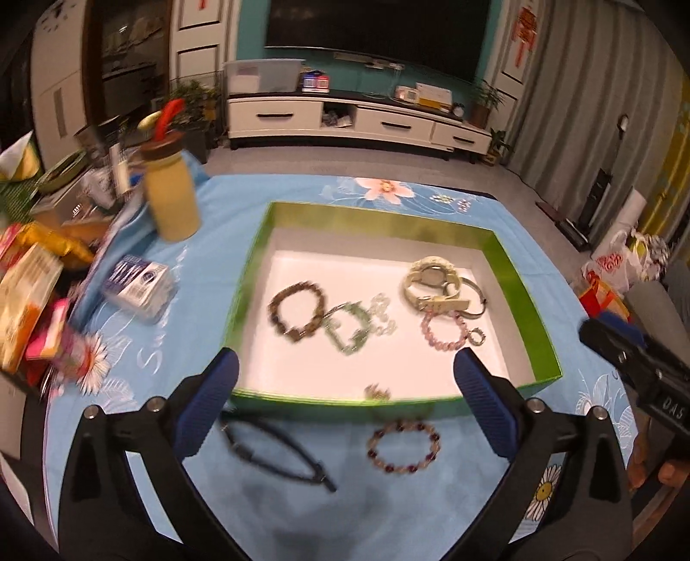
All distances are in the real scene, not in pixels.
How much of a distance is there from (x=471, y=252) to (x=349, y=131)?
1.624 meters

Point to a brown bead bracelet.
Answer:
(298,311)

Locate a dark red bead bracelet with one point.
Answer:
[403,445]

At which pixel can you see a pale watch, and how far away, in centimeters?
(431,281), 30.7 centimeters

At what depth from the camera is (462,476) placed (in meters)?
0.166

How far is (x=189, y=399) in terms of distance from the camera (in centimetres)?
6.8

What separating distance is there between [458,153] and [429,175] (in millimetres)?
727

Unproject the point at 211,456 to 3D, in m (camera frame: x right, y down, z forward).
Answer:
(-0.107, 0.148, 0.155)

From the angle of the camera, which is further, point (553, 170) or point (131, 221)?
point (553, 170)

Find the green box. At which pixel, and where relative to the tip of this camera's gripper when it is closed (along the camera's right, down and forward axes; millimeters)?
(509, 271), offset (190, -37, 133)

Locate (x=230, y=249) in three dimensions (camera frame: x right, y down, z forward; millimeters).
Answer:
(-146, -30, 315)

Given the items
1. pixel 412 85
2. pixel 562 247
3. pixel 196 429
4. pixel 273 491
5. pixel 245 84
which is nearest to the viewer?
pixel 196 429

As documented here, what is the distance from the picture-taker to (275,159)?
4.958 feet

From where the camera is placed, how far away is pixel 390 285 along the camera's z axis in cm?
30.8

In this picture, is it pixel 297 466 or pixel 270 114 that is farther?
pixel 270 114

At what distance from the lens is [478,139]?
1.811 m

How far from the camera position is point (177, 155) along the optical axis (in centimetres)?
24.8

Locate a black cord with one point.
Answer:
(276,453)

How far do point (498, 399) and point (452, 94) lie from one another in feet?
8.048

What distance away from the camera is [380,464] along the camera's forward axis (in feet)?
0.565

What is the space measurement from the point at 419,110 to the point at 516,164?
136.3 cm

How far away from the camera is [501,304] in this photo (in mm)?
273

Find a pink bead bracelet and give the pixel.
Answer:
(444,330)
